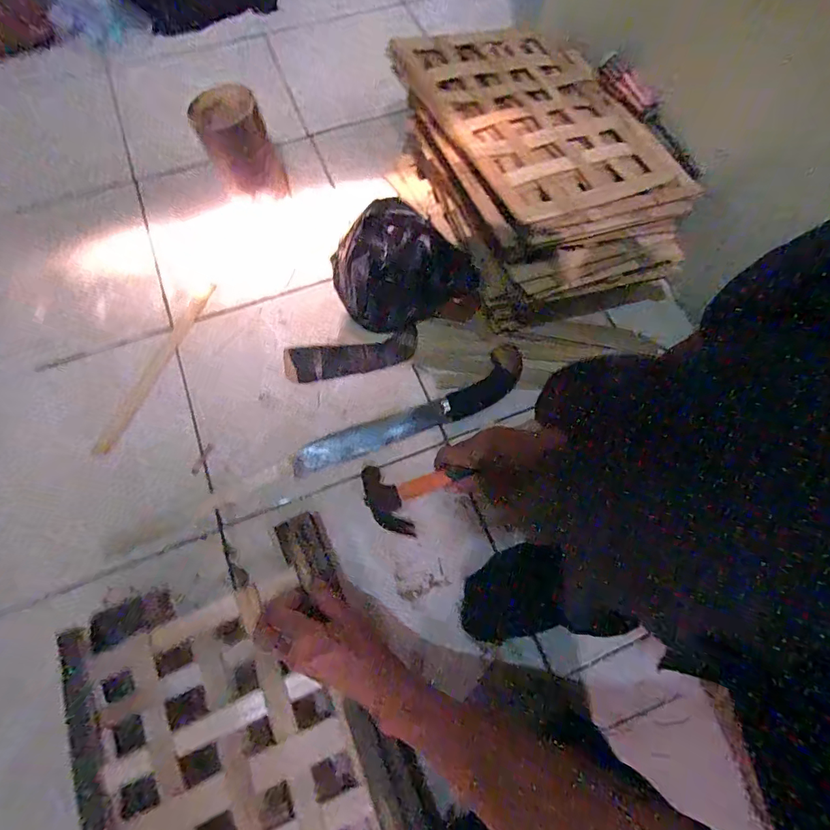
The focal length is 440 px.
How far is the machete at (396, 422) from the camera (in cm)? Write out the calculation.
Opposite edges: (296, 476), (523, 360)
Physical size ~ 34.1 cm
Size in the image = sqrt((523 - 296)**2 + (476 - 360)**2) = 255 px
Distance = focal length * physical size / size in the image = 440 * 34.1 / 255 = 58.8 cm
